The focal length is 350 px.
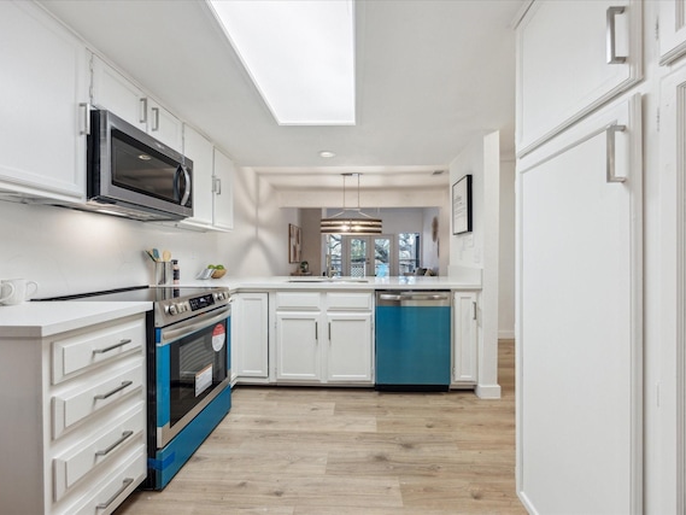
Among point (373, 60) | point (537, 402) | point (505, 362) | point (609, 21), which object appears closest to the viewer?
point (609, 21)

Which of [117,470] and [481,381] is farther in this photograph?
[481,381]

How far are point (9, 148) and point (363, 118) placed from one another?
191 cm

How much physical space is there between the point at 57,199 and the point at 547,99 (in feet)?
6.61

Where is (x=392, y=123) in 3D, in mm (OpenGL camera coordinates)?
(367, 990, -2604)

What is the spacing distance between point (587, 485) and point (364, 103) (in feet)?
7.05

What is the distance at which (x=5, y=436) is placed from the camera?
1.13m

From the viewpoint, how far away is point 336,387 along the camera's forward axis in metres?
3.02

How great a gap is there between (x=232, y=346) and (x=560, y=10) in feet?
9.37

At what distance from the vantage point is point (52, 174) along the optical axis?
1.44 meters

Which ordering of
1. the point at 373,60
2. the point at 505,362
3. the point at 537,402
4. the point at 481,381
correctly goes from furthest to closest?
the point at 505,362 → the point at 481,381 → the point at 373,60 → the point at 537,402

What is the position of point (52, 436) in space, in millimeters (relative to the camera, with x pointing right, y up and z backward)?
(-944, -580, -1155)

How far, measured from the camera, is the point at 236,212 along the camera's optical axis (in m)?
3.96

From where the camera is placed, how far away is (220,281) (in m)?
3.22

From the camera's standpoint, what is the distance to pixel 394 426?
2.32 m

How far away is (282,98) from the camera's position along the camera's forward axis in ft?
8.21

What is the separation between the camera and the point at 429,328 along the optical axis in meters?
2.87

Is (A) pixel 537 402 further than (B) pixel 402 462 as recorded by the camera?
No

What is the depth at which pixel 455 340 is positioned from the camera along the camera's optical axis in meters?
2.89

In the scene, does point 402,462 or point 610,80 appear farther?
point 402,462

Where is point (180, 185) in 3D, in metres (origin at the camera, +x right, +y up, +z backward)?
(-1.06, 0.47, -2.31)

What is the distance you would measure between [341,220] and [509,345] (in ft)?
8.35

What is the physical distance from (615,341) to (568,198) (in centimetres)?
47
